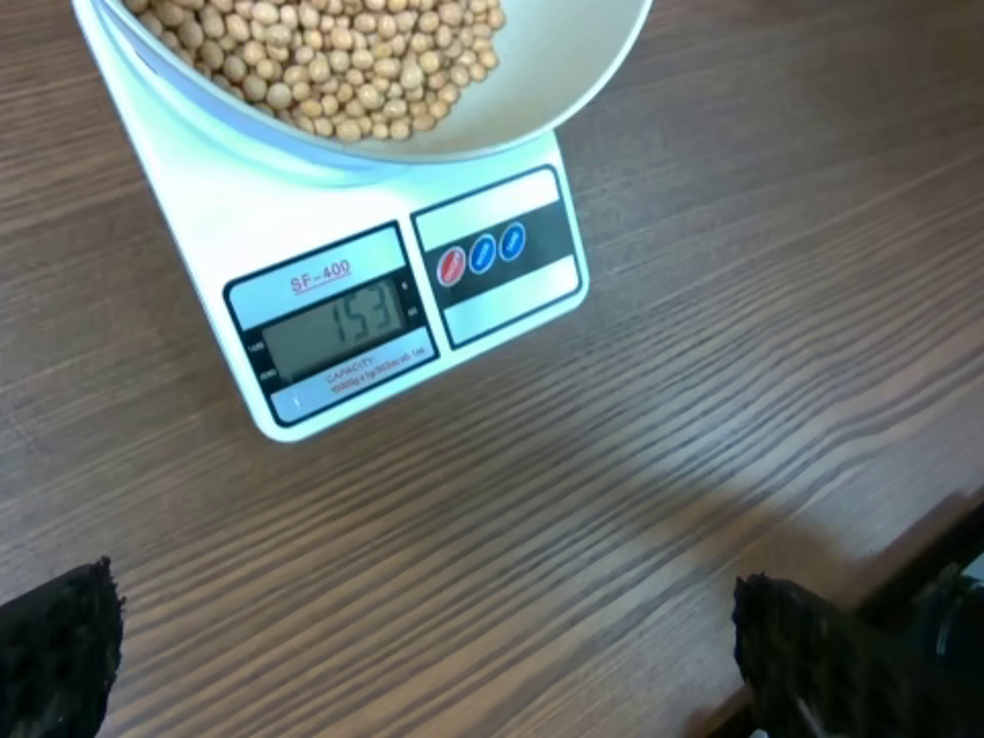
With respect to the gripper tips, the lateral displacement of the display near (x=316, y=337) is 4.5 cm left.
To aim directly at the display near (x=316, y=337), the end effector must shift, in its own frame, down.
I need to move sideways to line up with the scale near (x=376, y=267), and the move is 2.5 cm left.
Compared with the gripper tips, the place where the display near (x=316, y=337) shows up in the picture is higher.
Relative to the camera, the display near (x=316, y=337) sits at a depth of 23.8 cm.
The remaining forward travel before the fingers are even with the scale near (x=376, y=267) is 16.4 cm.
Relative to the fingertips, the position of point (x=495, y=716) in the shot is lower.
